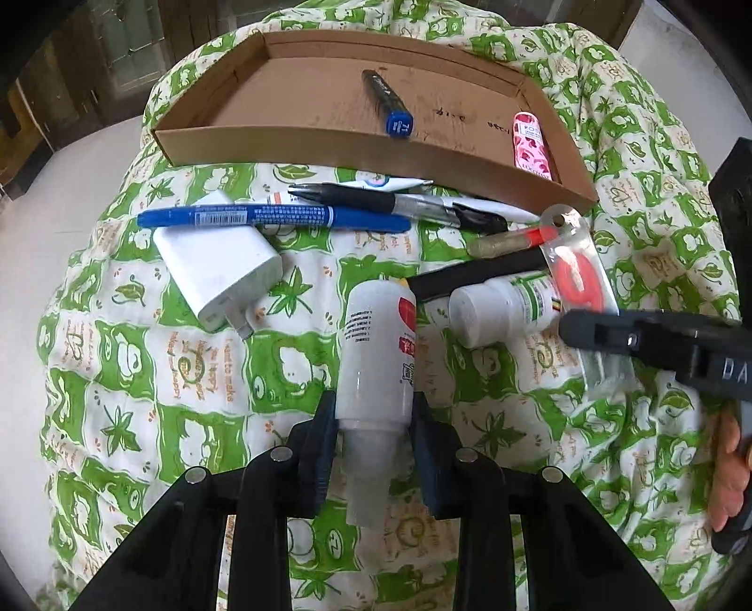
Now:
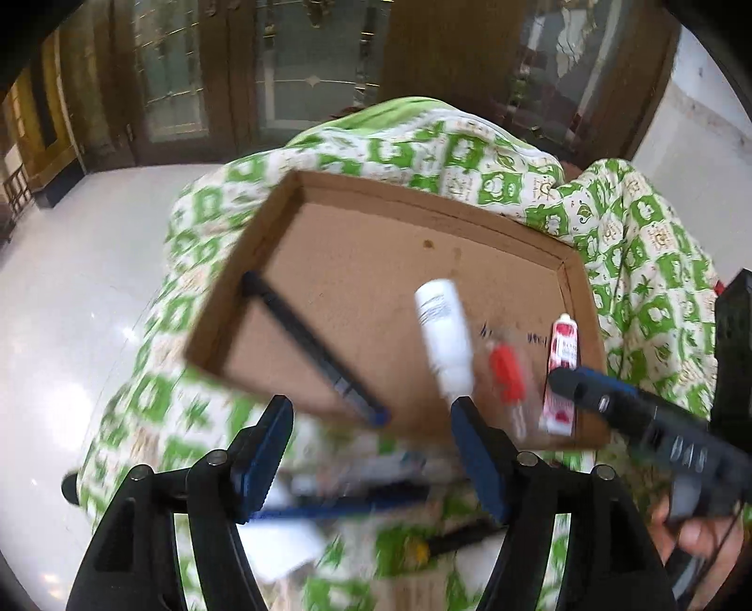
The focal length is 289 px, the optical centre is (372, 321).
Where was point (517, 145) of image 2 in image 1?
[464, 6]
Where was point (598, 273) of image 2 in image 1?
[558, 101]
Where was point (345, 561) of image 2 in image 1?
[305, 303]
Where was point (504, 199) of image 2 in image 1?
[449, 34]
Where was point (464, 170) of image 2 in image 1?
[411, 20]
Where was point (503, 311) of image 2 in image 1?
[459, 106]
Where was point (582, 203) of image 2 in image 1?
[525, 37]
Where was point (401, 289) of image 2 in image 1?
[358, 88]
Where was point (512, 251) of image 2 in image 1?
[466, 78]
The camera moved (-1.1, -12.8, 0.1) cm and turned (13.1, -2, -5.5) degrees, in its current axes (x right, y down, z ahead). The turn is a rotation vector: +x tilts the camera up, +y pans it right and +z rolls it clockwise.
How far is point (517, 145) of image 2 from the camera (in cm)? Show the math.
In image 1: (464, 6)
Lens distortion: too large to triangulate
Estimated depth ≈ 24.4 cm
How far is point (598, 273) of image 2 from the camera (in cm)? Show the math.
In image 1: (558, 101)
Lens distortion: too large to triangulate
Estimated depth ≈ 24.8 cm
